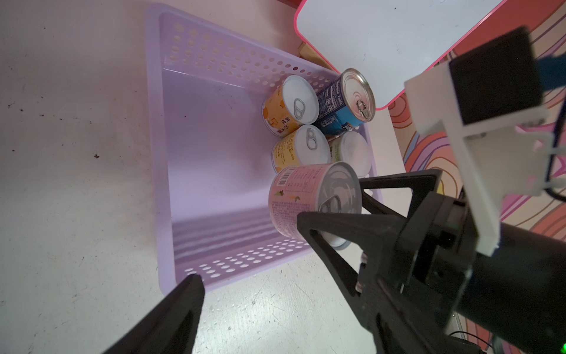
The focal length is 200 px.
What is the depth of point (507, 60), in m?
0.084
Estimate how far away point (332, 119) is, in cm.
32.3
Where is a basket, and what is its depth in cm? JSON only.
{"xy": [215, 73], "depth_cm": 28.2}
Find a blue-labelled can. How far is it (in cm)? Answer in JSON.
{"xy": [346, 101], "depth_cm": 29.3}
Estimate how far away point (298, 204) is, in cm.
17.1
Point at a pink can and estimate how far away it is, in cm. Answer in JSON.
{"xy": [309, 187], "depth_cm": 16.6}
